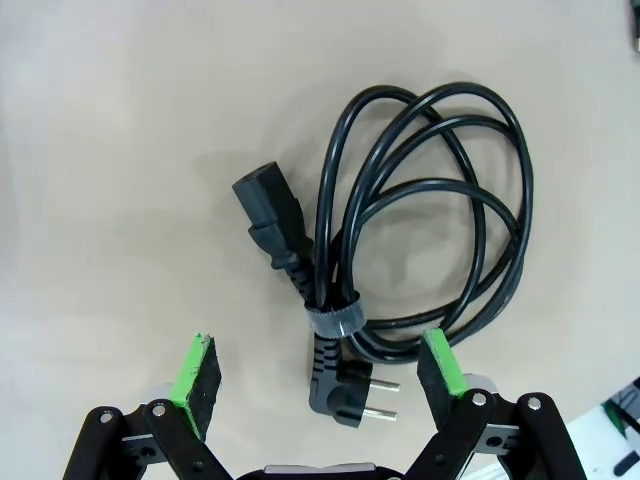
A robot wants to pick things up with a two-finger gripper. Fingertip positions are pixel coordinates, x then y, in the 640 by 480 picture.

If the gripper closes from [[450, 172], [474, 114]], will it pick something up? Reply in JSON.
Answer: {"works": false, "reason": "too_narrow"}

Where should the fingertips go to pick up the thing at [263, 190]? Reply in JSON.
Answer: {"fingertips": [[428, 216], [490, 76]]}

